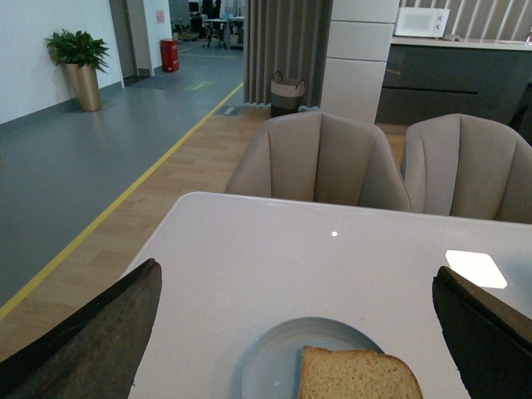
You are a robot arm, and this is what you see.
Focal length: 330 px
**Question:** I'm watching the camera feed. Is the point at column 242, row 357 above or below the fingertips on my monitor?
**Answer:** below

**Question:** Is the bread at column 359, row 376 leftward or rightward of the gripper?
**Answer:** right

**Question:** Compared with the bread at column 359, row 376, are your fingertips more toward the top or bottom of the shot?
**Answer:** top

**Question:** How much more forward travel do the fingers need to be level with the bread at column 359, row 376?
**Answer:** 0.163 meters

